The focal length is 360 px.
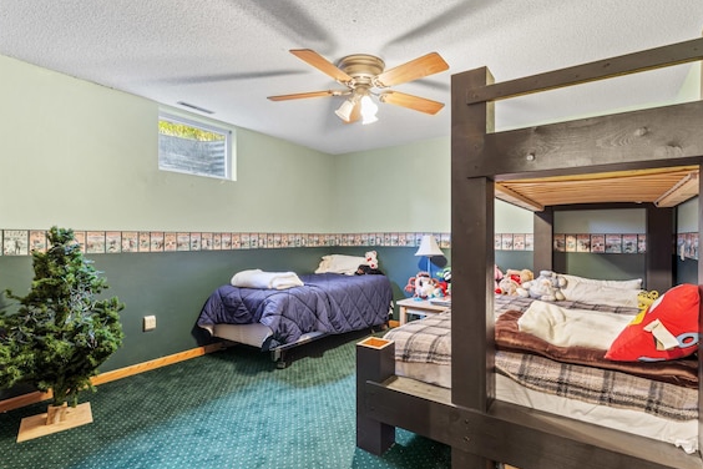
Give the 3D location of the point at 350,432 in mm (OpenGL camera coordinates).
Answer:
(1, -1164, -2096)

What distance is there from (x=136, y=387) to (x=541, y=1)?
11.9ft

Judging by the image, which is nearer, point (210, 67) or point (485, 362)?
point (485, 362)

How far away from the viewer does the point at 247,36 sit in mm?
2150

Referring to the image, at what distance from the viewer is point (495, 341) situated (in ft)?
5.31

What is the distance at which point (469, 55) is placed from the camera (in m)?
2.30

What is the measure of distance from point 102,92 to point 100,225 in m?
1.05

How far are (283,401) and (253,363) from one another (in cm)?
88

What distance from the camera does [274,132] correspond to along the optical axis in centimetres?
414

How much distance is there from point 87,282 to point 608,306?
3647 millimetres

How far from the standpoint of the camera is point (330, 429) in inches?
84.1

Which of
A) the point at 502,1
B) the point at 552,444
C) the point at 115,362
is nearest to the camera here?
the point at 552,444

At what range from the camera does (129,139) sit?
3.15 metres

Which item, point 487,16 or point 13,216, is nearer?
point 487,16

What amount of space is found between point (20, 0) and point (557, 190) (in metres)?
3.29

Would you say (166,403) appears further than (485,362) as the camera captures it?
Yes

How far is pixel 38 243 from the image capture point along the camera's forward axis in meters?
2.67

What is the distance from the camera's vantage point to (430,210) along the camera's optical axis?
4.36 metres

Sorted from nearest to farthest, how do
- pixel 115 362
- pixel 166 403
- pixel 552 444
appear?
pixel 552 444 → pixel 166 403 → pixel 115 362

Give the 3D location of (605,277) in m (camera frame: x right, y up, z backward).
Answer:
(2.42, -0.41, -3.31)

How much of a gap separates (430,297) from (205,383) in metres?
2.27

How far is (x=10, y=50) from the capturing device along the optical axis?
2420 mm

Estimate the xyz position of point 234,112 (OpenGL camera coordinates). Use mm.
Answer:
(-1093, 1145, -3487)
